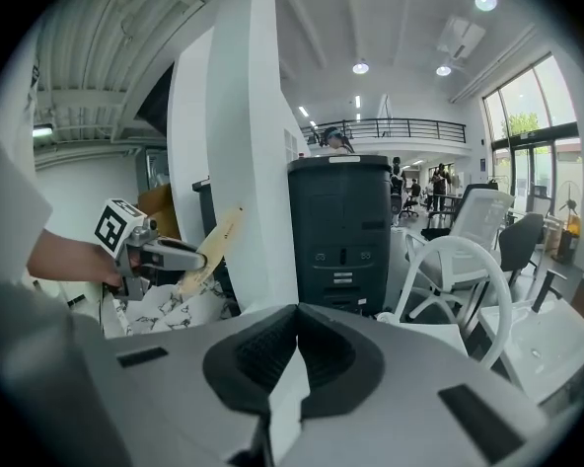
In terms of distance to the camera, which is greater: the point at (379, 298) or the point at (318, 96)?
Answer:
point at (318, 96)
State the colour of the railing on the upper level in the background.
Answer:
black
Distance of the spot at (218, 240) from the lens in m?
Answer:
0.231
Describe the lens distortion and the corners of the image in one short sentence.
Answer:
The view is strongly curved by a wide fisheye lens, and the corners are dark.
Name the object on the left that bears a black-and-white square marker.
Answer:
a hand-held gripper
